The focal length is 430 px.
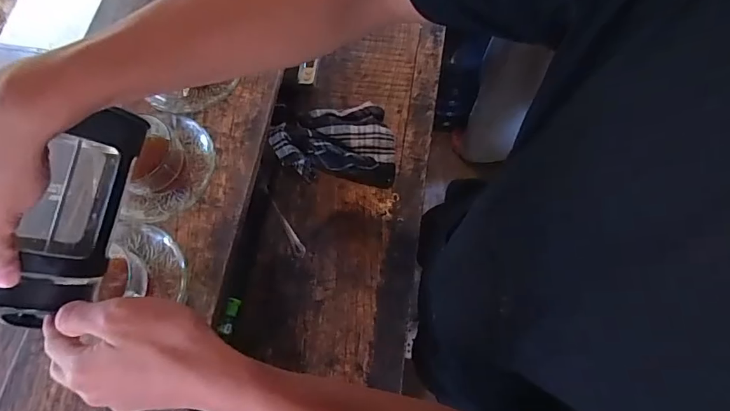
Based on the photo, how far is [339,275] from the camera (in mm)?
606

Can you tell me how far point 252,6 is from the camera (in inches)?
11.00

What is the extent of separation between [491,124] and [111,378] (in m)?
1.256

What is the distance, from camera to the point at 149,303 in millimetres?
273

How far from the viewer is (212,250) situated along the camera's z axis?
484 mm

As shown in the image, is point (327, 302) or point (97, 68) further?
point (327, 302)

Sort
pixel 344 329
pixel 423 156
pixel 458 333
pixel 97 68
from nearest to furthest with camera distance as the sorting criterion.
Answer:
1. pixel 97 68
2. pixel 458 333
3. pixel 344 329
4. pixel 423 156

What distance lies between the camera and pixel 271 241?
63.2 centimetres

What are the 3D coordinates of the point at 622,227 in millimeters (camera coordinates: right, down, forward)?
(169, 14, 280)

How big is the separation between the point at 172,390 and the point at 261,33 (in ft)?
0.798

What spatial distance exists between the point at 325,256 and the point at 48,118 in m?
0.416

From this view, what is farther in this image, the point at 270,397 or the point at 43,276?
the point at 43,276

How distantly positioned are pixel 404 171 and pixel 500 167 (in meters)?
1.014

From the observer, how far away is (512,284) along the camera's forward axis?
1.094ft

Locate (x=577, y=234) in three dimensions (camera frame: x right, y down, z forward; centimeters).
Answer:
(14.7, 2.0, 29.5)

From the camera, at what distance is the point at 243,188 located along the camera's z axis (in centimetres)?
50.8

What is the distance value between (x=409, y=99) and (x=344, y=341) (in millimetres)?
392

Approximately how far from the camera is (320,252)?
0.617 meters

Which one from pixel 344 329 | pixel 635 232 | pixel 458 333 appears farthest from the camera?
pixel 344 329

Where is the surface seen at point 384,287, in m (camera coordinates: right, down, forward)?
(0.027, 0.115, 0.595)

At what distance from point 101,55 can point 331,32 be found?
0.153 m

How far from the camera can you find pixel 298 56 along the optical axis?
32.0 centimetres

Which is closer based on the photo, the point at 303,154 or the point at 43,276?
the point at 43,276
